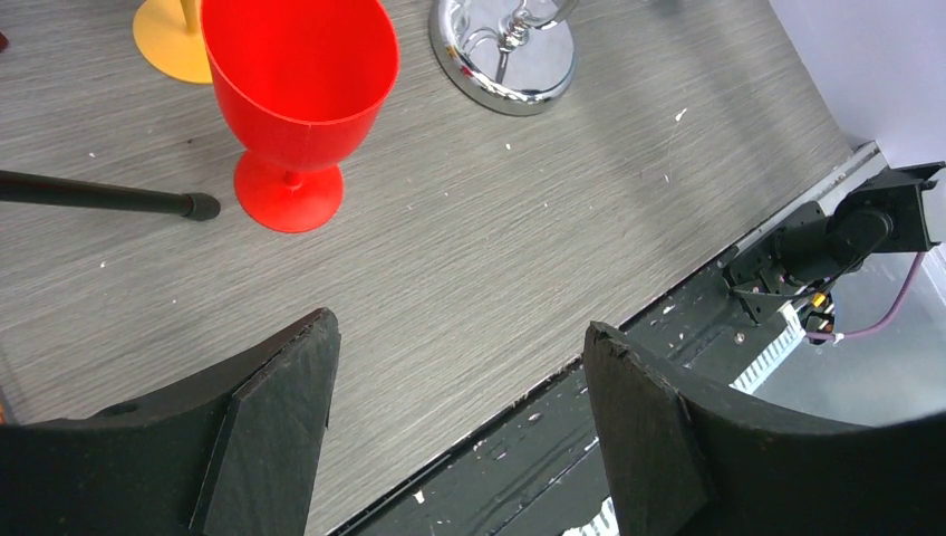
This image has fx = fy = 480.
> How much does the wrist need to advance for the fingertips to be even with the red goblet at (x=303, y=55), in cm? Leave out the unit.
17.3
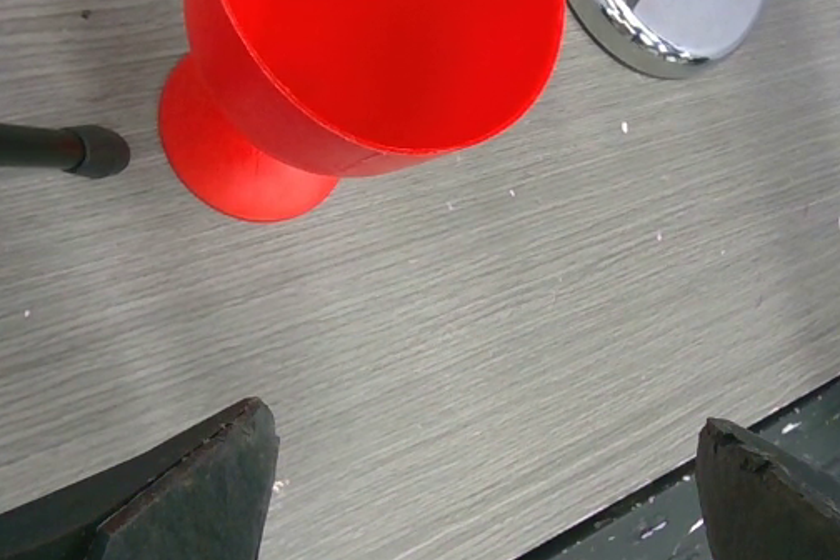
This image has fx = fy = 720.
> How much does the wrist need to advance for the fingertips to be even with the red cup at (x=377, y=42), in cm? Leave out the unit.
12.7
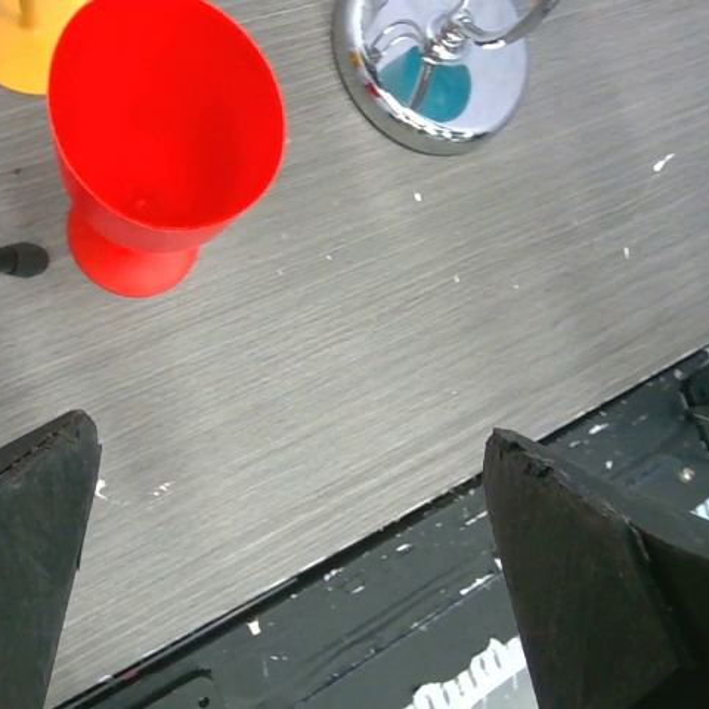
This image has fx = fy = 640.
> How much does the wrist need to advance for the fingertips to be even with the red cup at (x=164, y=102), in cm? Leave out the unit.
17.3
